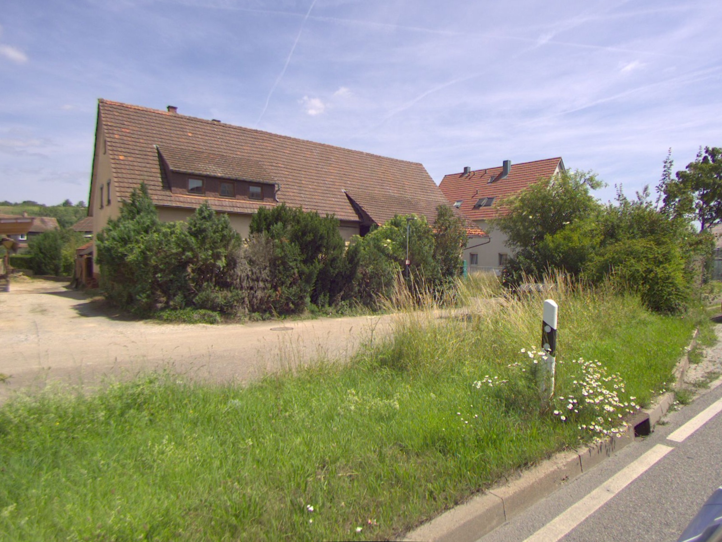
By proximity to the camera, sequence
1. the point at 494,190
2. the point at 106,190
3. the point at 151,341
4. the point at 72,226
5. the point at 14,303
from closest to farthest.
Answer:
the point at 151,341 → the point at 14,303 → the point at 106,190 → the point at 494,190 → the point at 72,226

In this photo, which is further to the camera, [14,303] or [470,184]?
[470,184]

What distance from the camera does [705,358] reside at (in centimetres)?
754

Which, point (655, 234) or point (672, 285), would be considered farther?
point (655, 234)

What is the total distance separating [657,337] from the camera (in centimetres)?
787

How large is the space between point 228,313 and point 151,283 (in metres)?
3.49

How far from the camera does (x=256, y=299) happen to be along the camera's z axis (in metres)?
16.4

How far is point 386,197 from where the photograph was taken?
32459 mm

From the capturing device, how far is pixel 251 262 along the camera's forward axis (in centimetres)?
1668

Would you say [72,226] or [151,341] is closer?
[151,341]

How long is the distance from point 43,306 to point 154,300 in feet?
22.6

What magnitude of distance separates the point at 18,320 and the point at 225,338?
27.0 feet

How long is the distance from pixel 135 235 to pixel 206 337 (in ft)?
19.1

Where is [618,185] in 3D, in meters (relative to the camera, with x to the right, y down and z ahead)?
(7.77, -2.48, 13.28)

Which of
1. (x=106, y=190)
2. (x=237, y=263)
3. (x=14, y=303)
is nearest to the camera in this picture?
(x=237, y=263)

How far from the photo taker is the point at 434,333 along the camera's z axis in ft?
21.8

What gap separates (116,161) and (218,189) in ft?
16.1

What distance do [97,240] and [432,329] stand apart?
1673 cm

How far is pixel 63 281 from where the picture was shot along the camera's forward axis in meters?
45.2

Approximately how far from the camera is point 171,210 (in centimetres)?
2271

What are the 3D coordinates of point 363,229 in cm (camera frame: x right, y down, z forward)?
(14, -269, 2993)

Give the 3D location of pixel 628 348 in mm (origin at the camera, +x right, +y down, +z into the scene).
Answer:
(4309, 1190, 7106)

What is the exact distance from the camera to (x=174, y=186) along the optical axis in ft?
74.9
